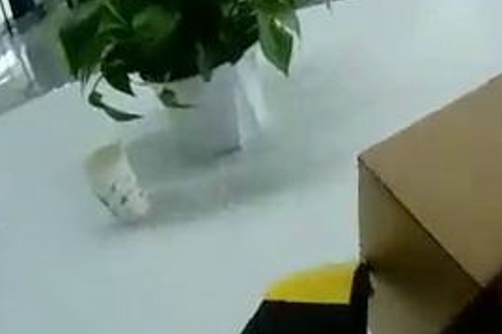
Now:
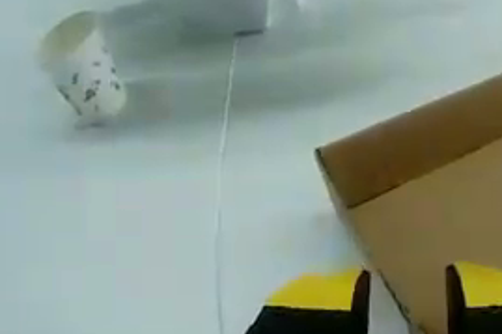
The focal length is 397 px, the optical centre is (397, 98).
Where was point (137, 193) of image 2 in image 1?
[166, 260]
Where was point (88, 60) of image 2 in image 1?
[122, 175]
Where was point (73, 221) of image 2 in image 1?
[121, 284]
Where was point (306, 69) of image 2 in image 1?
[271, 170]
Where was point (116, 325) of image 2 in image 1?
out of view
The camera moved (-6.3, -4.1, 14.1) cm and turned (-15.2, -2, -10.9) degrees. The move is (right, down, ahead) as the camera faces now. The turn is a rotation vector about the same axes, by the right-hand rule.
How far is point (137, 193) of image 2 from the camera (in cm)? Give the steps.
Same point in image 1: (166, 260)
Lens distortion: too large to triangulate
Depth ~ 23.5 cm
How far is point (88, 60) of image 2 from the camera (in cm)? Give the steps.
Same point in image 1: (122, 175)
Lens distortion: too large to triangulate
Depth ~ 24.2 cm
